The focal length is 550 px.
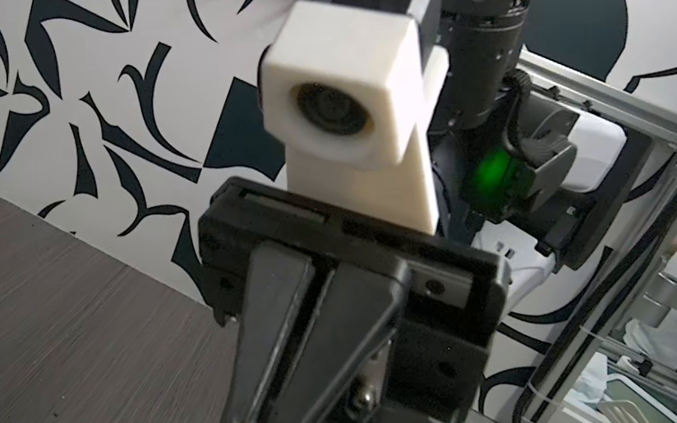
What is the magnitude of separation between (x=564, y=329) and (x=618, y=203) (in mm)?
357

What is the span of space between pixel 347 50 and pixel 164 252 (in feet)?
2.525

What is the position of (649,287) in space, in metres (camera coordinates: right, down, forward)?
(0.368, 0.084, 0.761)

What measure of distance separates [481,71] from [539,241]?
1.015ft

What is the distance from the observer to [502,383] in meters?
0.851

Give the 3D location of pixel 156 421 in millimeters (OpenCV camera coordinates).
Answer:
(-194, 207, 566)

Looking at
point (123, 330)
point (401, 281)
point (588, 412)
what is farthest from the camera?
point (588, 412)

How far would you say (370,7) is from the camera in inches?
5.06

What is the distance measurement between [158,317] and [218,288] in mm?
540

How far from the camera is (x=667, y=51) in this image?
2.307 feet

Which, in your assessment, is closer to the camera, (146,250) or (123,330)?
(123,330)

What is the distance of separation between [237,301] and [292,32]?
0.114 metres

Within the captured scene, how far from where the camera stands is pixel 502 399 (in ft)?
2.817

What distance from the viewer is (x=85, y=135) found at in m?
0.793

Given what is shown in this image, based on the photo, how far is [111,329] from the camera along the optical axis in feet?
2.118

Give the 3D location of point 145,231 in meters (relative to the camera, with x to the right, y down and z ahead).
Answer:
(-0.307, 0.028, 0.832)

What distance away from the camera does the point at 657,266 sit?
747 mm

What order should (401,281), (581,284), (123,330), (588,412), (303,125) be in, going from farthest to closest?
(588,412) > (581,284) > (123,330) > (401,281) > (303,125)

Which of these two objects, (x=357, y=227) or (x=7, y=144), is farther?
(x=7, y=144)

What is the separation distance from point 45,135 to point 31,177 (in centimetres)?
7.3

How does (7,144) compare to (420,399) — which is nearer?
(420,399)

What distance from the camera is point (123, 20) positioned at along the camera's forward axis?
2.421ft

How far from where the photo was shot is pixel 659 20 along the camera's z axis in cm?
69.4
